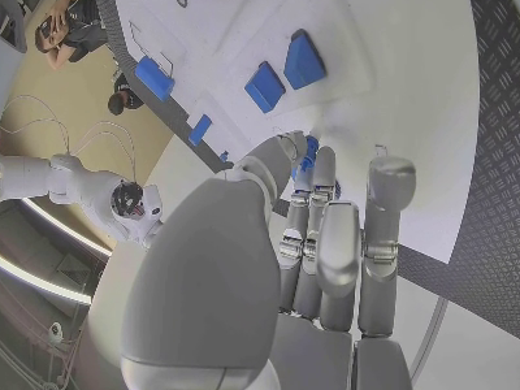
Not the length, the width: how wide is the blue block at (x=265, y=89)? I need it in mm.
Somewhere near 20 mm.
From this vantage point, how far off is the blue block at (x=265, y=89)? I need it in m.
That's 0.103 m.
